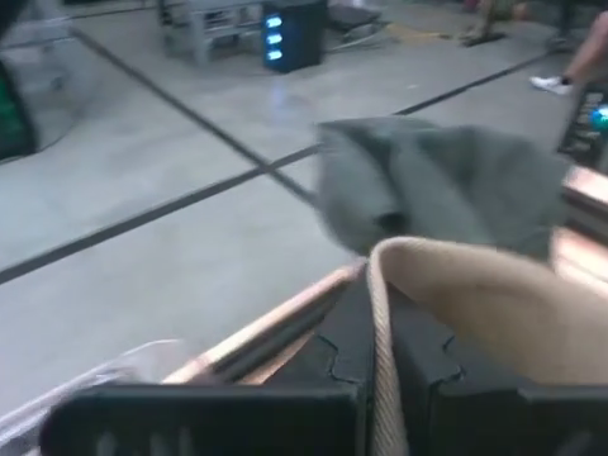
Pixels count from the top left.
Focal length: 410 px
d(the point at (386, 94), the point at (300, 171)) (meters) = 1.24
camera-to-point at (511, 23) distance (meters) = 4.16
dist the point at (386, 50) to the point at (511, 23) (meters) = 1.49
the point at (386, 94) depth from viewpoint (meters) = 3.04
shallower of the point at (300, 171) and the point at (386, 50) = point at (300, 171)
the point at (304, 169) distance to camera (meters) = 2.25
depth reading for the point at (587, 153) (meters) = 2.07
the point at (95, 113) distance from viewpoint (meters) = 2.76
